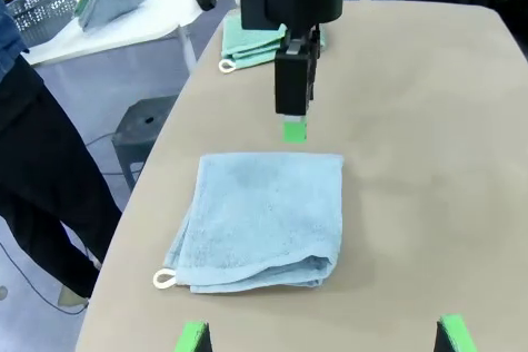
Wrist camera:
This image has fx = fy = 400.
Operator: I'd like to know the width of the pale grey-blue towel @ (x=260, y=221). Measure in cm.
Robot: 18 cm
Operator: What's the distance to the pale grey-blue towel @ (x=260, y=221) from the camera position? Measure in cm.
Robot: 45 cm
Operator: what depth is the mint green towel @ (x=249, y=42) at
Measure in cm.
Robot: 66 cm
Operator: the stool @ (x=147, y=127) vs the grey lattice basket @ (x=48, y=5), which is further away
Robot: the stool
